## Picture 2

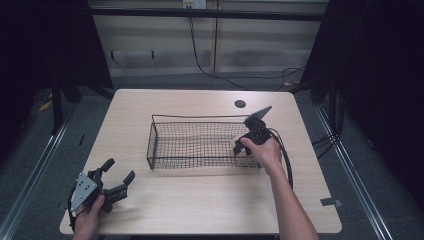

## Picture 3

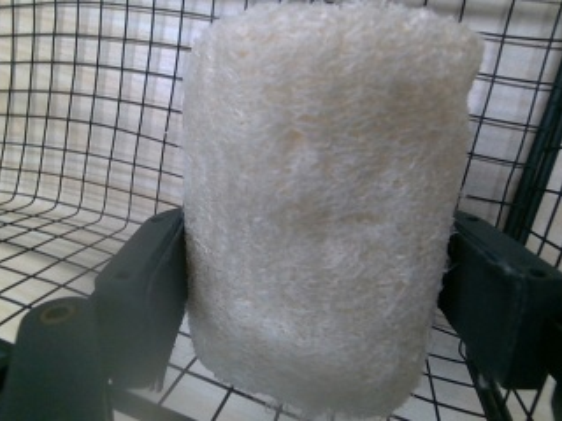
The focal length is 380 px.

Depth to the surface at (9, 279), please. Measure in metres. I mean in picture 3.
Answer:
~0.200 m
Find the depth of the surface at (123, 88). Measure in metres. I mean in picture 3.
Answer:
~0.163 m
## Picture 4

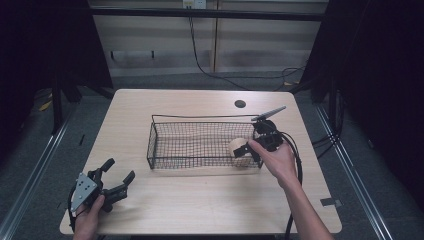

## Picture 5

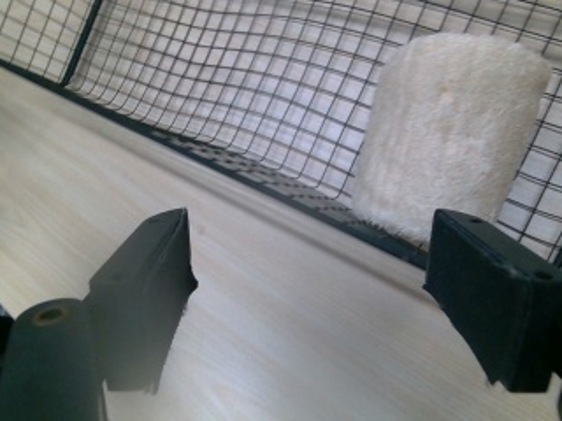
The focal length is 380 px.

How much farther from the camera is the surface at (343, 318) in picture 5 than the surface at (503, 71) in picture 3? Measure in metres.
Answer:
0.087 m
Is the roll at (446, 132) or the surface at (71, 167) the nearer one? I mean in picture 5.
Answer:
the roll at (446, 132)
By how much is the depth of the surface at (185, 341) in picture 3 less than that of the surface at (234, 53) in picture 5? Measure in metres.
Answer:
0.082 m
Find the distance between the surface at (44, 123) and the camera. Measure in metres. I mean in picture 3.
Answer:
~0.178 m
